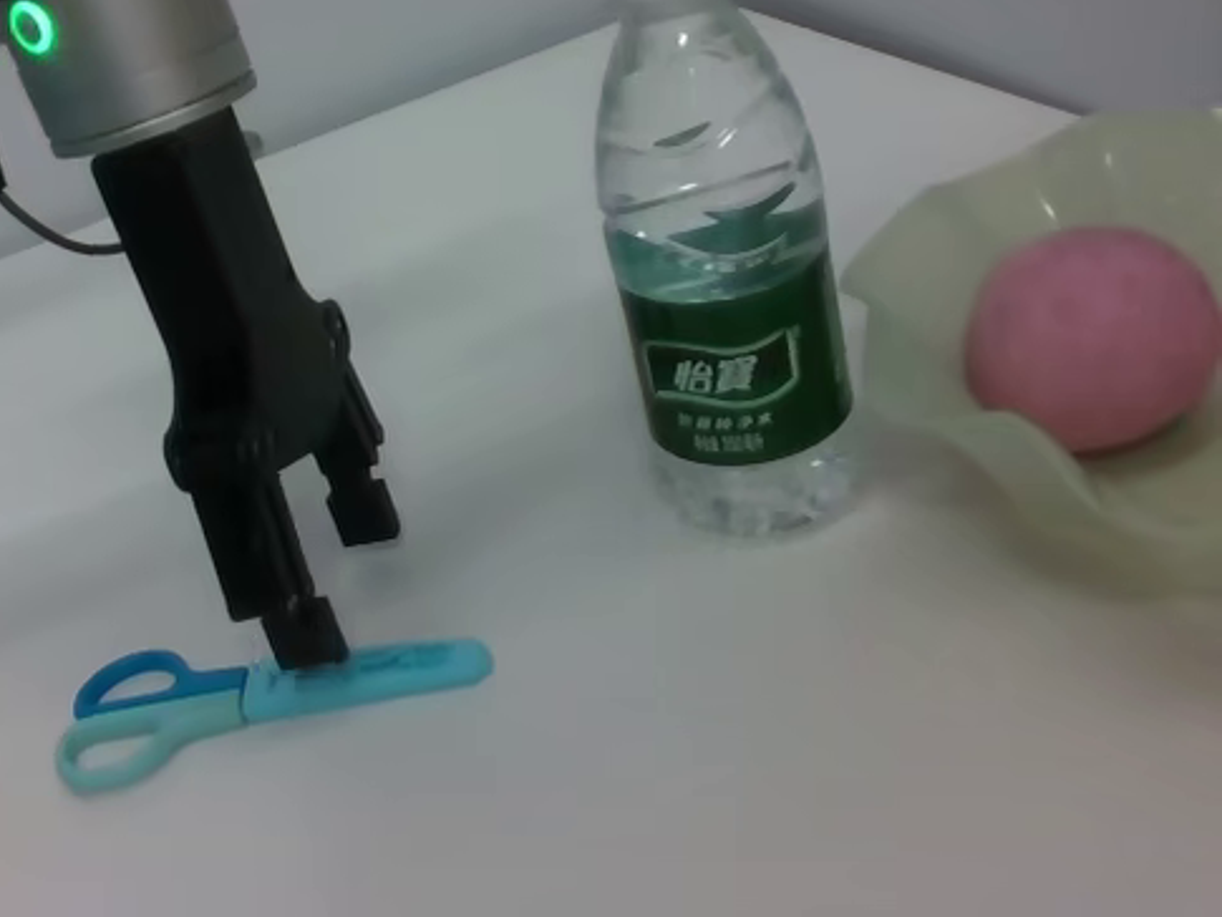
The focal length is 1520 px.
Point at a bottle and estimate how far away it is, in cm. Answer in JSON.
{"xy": [709, 185], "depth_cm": 38.5}
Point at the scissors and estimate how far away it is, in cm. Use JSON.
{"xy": [205, 704], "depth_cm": 43.2}
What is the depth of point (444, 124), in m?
0.81
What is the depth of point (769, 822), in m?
0.35
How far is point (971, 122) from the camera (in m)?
0.65
